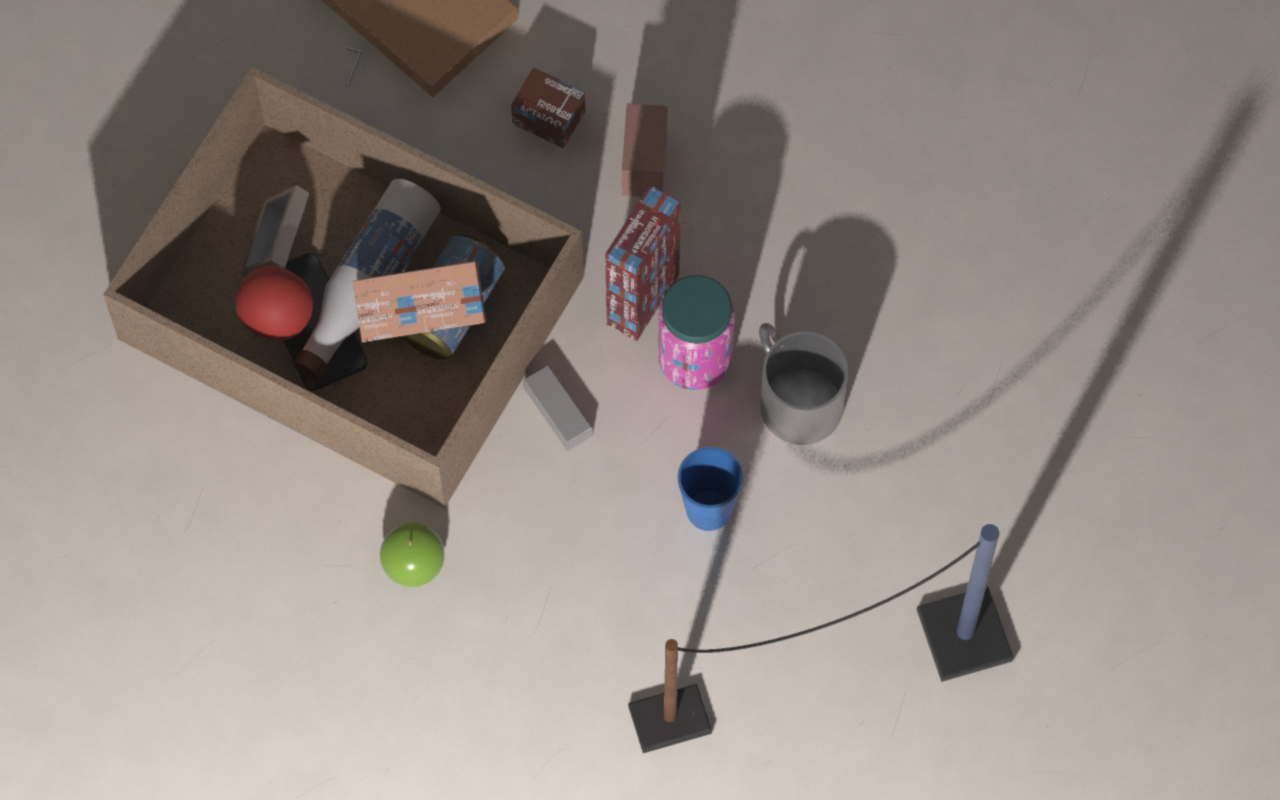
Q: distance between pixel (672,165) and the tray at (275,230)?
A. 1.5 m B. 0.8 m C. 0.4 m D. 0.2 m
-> C. 0.4 m
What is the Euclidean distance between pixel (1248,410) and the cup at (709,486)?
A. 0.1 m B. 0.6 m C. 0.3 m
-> B. 0.6 m
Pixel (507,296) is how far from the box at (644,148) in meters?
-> 0.2 m
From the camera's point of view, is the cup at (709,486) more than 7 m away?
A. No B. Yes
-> A. No
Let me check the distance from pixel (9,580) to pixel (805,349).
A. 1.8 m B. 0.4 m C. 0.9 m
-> C. 0.9 m
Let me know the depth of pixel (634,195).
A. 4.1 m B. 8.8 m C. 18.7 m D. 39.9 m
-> A. 4.1 m
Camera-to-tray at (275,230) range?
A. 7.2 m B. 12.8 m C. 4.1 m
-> C. 4.1 m
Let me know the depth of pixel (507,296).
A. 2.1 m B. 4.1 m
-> B. 4.1 m
